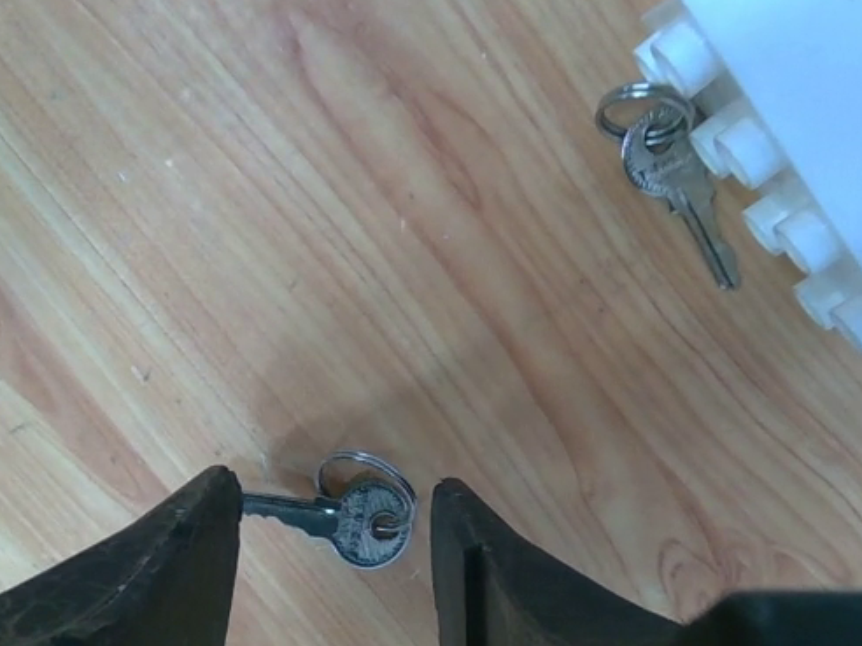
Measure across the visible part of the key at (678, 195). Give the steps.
Physical size ≈ 3.4 cm
Edge pixels: (640, 119), (725, 290)
Apparent size = √((725 - 640)² + (290 - 119)²) = 191 px
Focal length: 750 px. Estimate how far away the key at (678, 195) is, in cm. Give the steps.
Depth = focal length × physical size / apparent size = 750 × 3.4 / 191 = 13.4 cm
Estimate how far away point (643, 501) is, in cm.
15.2
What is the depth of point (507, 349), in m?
0.146
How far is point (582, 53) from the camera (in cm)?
12.6
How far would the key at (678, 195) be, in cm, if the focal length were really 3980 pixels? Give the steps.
Depth = focal length × physical size / apparent size = 3980 × 3.4 / 191 = 70.8 cm
